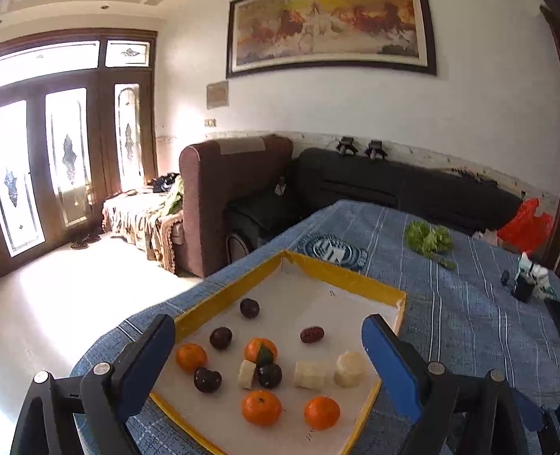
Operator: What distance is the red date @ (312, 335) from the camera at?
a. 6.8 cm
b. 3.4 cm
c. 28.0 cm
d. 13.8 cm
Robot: c. 28.0 cm
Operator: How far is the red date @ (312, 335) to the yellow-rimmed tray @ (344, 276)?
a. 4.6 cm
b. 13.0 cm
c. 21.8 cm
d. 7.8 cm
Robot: b. 13.0 cm
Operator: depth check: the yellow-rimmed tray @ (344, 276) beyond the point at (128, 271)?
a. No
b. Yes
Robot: a. No
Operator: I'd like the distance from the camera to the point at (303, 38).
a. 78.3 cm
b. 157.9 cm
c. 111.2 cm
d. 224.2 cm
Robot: b. 157.9 cm
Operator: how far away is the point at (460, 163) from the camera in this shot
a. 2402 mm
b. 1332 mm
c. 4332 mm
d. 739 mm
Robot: b. 1332 mm
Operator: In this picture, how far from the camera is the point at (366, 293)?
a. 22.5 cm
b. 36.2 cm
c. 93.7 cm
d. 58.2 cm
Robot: b. 36.2 cm
